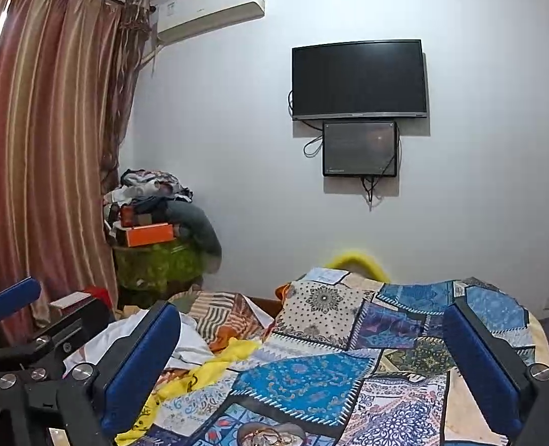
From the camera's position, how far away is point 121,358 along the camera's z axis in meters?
0.087

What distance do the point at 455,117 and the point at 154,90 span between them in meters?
2.102

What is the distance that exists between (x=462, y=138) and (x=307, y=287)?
1.182 meters

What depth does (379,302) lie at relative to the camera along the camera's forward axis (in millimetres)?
913

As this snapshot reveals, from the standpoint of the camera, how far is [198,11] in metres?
1.759

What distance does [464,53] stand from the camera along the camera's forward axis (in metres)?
1.294

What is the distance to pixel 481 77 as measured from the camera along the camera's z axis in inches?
50.43

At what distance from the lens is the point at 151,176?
6.200 ft

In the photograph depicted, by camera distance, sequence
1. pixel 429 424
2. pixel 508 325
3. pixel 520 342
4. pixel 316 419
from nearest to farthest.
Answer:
pixel 429 424 → pixel 316 419 → pixel 520 342 → pixel 508 325

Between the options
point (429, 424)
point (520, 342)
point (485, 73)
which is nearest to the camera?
point (429, 424)

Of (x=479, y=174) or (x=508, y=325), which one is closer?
(x=508, y=325)

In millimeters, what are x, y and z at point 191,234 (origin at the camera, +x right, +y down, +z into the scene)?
(-517, 71, 1905)

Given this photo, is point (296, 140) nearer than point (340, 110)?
No

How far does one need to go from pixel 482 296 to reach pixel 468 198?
31.22 inches

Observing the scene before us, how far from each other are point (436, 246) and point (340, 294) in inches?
36.41

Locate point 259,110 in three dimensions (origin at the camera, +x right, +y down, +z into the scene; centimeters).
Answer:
(-10.4, -68.8, 183.5)

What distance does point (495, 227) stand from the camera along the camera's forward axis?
137.8 centimetres

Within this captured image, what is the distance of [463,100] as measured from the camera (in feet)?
4.427

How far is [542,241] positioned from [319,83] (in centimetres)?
156.2

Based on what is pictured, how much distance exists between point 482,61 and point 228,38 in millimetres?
1609

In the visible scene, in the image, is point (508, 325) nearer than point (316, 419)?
No

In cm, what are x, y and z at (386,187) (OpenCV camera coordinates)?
(60.3, -19.3, 160.1)

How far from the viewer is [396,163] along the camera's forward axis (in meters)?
1.502
